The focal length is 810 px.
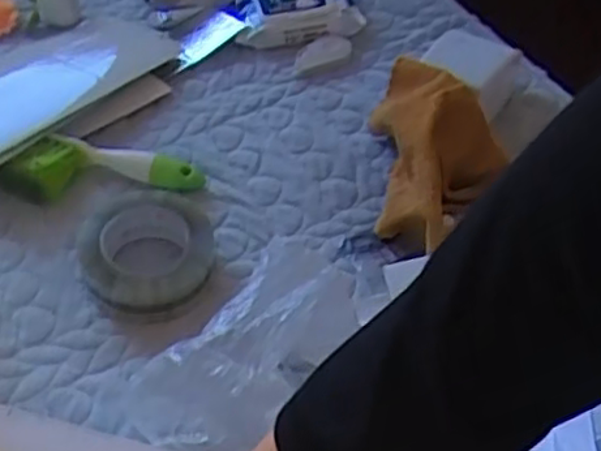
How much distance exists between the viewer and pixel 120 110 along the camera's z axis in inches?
33.81

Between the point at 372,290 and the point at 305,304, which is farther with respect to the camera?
the point at 372,290

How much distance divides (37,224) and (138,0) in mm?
365

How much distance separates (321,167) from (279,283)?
22.5 cm

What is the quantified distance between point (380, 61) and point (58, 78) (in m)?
0.38

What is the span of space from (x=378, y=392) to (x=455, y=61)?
0.59m

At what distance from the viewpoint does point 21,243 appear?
2.434 ft

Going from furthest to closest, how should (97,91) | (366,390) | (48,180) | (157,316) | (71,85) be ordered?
(71,85), (97,91), (48,180), (157,316), (366,390)

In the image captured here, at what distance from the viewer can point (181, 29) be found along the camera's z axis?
968 mm

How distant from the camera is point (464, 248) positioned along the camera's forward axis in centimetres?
29.8

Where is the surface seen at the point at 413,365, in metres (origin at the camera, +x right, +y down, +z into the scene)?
(0.043, 0.054, 0.312)

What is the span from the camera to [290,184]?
32.10 inches

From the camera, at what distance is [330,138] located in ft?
2.81

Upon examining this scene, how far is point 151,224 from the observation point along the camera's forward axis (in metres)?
0.74

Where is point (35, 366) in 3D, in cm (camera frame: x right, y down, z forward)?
(-22.0, 11.8, 66.4)

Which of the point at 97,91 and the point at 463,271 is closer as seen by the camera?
the point at 463,271

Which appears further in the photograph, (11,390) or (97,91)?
(97,91)

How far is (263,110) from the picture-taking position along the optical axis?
2.918 ft

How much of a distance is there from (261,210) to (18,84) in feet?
1.13

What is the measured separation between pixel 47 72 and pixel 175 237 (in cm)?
33.1

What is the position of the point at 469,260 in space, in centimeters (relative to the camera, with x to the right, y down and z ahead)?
(6.1, 1.2, 29.3)

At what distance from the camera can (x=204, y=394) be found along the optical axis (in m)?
0.61

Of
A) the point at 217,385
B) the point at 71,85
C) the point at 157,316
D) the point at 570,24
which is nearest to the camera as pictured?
the point at 217,385
